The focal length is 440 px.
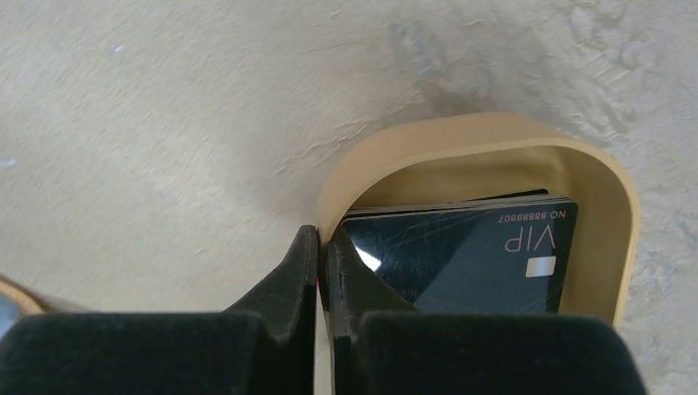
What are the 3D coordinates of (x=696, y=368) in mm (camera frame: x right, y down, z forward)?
(205, 101, 269)

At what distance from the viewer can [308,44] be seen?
15.3 centimetres

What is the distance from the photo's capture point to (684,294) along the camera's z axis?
0.240m

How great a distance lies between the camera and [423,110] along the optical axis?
17.1cm

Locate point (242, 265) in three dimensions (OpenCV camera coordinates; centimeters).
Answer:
(-4.5, 2.9, 18.4)

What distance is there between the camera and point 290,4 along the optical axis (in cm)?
14.6

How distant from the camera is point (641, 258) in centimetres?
22.4

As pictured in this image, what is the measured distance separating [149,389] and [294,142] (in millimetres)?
140

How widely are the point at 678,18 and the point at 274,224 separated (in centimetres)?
17.8

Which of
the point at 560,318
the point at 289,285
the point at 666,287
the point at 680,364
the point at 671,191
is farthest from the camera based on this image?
the point at 680,364

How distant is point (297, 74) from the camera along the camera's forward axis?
0.156 meters

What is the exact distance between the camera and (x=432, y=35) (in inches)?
6.28

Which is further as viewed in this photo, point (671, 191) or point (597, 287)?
point (671, 191)

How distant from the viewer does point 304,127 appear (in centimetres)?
16.5

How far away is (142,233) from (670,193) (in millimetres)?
235

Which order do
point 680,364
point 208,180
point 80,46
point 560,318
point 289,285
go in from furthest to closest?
point 680,364, point 208,180, point 80,46, point 289,285, point 560,318

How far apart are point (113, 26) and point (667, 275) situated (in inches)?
10.84

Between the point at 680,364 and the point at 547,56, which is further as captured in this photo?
the point at 680,364

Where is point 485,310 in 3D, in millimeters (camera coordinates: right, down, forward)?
(50, 42, 164)

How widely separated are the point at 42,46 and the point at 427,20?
131 millimetres

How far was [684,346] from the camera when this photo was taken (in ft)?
0.847

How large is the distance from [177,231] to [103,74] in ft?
0.212

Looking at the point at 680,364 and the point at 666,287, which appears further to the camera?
the point at 680,364
